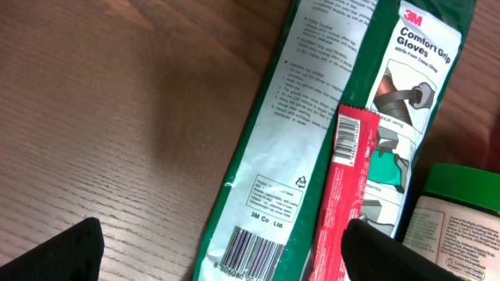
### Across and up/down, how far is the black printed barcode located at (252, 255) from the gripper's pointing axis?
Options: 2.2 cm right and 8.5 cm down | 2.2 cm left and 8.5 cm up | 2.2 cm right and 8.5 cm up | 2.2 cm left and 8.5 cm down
2.2 cm right and 8.5 cm down

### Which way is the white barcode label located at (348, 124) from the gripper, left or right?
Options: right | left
right

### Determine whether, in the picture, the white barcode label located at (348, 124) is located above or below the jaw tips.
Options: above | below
above

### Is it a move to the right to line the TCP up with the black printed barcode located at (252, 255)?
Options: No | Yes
Yes

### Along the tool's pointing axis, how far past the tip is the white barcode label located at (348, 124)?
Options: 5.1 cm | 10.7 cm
10.7 cm

